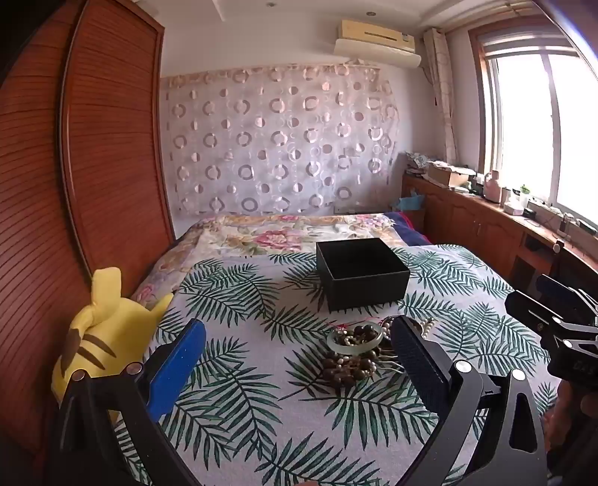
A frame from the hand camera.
Input: Which of pixel (286, 81) and the yellow plush toy located at (108, 329) is at the greater distance from the camera?
Output: pixel (286, 81)
Input: Which of pixel (108, 285) and pixel (436, 162) is at the greater distance from the camera?
Output: pixel (436, 162)
Input: Which of pixel (461, 180) and pixel (159, 166) is at the greater distance from the camera?
Output: pixel (461, 180)
Input: Which of pixel (417, 160) and pixel (483, 189) is at the greater distance from the camera?
Output: pixel (417, 160)
Input: Can you measure the yellow plush toy located at (108, 329) to pixel (286, 81) (metres)?
Output: ~2.2 metres
Input: Length of the straight line joining pixel (417, 160) and pixel (461, 180) (metres)?
Output: ~0.6 metres
